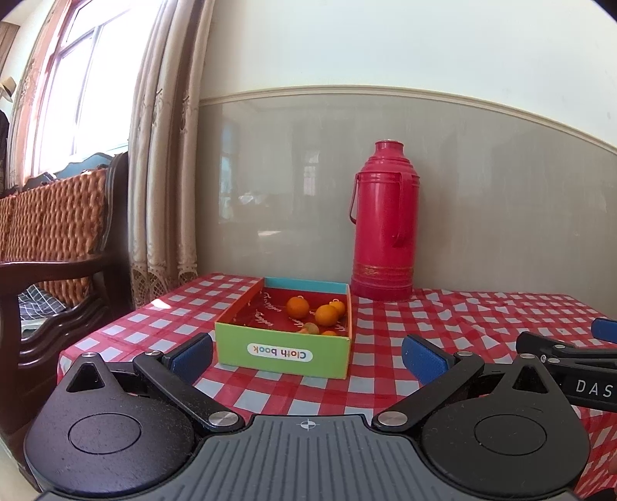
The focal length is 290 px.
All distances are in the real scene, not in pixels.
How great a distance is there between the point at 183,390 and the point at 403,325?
48.7cm

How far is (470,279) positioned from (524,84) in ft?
2.247

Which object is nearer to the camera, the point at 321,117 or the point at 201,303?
the point at 201,303

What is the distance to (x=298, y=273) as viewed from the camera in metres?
0.821

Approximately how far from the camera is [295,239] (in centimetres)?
80.6

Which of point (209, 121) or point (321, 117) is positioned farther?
point (209, 121)

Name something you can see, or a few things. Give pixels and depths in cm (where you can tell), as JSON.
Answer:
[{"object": "open cardboard box", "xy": [283, 356], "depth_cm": 33.2}, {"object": "tall red thermos", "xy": [381, 223], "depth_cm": 60.1}, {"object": "wooden chair", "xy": [58, 246]}]

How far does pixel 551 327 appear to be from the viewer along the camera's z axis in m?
0.441

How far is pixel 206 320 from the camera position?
478mm

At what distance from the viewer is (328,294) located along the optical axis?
555 mm

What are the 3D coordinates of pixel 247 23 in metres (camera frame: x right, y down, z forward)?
(-0.212, -0.842, 0.717)

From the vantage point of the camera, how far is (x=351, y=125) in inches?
28.43

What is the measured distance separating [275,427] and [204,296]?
0.588 m

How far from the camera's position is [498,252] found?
2.307ft

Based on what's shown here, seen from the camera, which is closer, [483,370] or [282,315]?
[483,370]

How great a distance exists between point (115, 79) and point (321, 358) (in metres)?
1.449

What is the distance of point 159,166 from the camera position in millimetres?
682

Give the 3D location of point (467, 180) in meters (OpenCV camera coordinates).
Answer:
(0.442, -0.239, 0.689)
